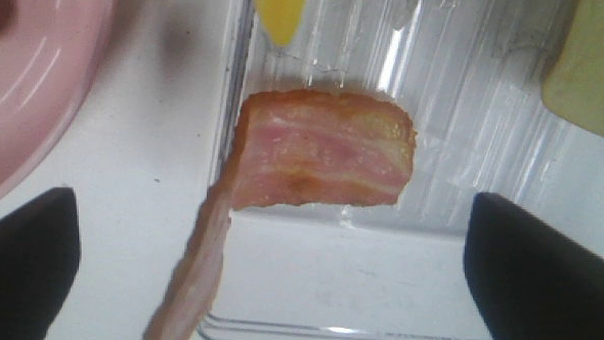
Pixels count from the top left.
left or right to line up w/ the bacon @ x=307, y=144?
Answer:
right
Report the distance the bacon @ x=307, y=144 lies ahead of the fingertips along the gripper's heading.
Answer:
6 cm
